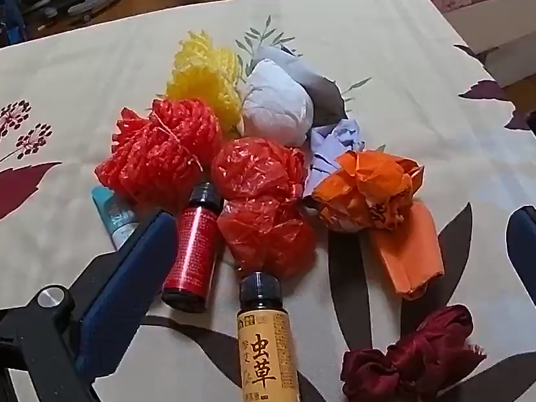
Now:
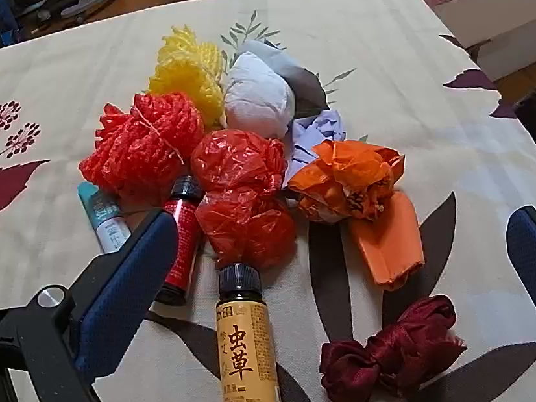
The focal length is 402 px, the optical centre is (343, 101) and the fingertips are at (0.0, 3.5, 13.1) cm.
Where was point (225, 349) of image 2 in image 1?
[247, 357]
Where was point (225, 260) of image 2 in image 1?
[246, 268]
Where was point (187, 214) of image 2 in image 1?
[207, 222]
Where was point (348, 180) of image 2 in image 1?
[371, 192]
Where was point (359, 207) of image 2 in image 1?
[381, 218]
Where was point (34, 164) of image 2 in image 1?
[46, 166]
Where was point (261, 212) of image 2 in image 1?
[283, 221]
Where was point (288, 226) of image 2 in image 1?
[309, 236]
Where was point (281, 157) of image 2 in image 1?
[302, 166]
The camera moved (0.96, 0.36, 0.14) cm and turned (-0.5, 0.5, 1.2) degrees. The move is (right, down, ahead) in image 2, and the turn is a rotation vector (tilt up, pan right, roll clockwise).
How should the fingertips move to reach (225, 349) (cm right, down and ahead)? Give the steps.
Match in image 1: (247, 357)
Lens distortion: too large to triangulate
Depth by eye ≈ 13.5 cm
Right of the camera ≈ -4.8 cm
Down from the camera ≈ 10.0 cm
Offset = (right, down, depth) - fingertips = (-4.8, 10.0, 13.5) - (0.0, 3.5, 13.1) = (-4.8, 6.5, 0.4) cm
Between the fingers? no
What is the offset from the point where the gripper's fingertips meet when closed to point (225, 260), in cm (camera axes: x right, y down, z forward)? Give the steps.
Match in image 1: (246, 268)
Lens distortion: too large to triangulate
Depth by eye ≈ 16.8 cm
Right of the camera ≈ -5.4 cm
Down from the camera ≈ 7.3 cm
Offset = (right, down, depth) - fingertips = (-5.4, 7.3, 16.8) - (0.0, 3.5, 13.1) = (-5.4, 3.8, 3.7) cm
Between the fingers? no
